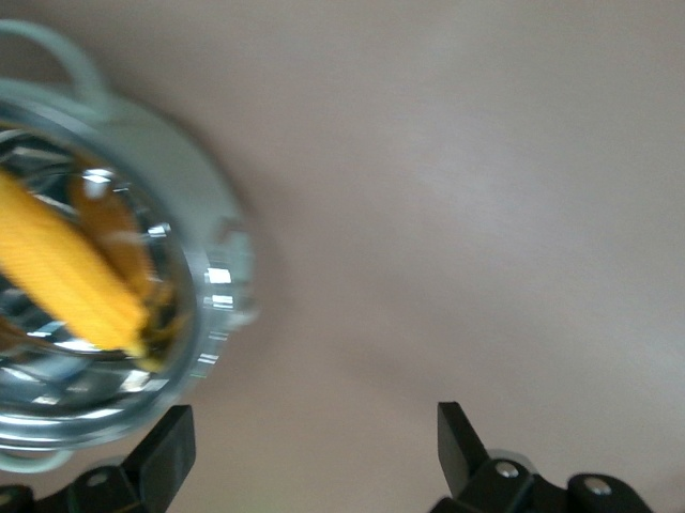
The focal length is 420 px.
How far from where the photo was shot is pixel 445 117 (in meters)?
0.36

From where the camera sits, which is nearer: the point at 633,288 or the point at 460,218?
the point at 460,218

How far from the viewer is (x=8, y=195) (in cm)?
26.2

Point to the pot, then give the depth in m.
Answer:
(209, 284), 0.267 m

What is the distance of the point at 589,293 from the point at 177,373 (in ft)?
1.32

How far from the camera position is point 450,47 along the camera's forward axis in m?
0.34

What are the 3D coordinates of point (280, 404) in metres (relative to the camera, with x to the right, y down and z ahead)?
(-0.071, 0.162, 0.457)

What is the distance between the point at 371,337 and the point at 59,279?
10.99 inches

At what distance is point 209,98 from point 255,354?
0.820ft

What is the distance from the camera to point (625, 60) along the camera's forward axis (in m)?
0.35

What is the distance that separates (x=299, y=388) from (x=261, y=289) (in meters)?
0.12

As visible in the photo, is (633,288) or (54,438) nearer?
(54,438)

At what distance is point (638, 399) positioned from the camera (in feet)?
1.61

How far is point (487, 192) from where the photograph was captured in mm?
385

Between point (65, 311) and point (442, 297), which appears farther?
point (442, 297)

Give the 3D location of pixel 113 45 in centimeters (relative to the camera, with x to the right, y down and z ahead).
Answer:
(-18.0, -16.6, 32.0)

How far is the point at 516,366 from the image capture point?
1.512 ft

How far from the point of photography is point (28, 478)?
0.47 metres
